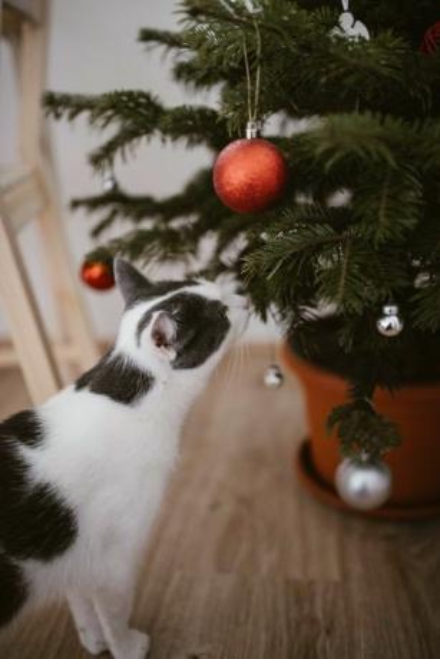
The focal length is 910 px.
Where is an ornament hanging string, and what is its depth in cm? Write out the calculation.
Position in the image: (257, 75)
Edge pixels: (252, 121), (254, 19)
Apparent size = sqrt((254 - 252)^2 + (121 - 19)^2) = 102 px
Physical size ≈ 7.9 cm
Distance = focal length * physical size / apparent size = 910 * 7.9 / 102 = 70.5 cm
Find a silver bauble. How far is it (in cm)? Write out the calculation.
Position in the image: (363, 483)
Edge pixels: (336, 474), (390, 490)
Apparent size = sqrt((390 - 336)^2 + (490 - 474)^2) = 56 px
Physical size ≈ 5.0 cm
Distance = focal length * physical size / apparent size = 910 * 5.0 / 56 = 81.2 cm
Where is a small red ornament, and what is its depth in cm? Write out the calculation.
Position in the image: (250, 175)
Edge pixels: (231, 208), (267, 141)
Apparent size = sqrt((267 - 231)^2 + (208 - 141)^2) = 76 px
Physical size ≈ 5.6 cm
Distance = focal length * physical size / apparent size = 910 * 5.6 / 76 = 67.1 cm
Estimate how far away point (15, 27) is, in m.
1.04
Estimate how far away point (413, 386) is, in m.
0.91
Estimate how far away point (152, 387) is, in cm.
77.6
